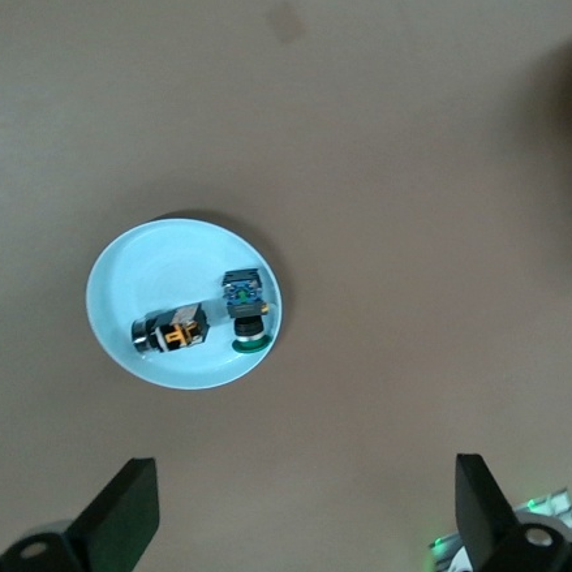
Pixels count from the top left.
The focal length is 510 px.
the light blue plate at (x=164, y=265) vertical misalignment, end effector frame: 4.2 centimetres up
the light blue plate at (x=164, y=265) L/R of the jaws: left
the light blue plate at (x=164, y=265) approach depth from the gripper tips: 33.1 centimetres
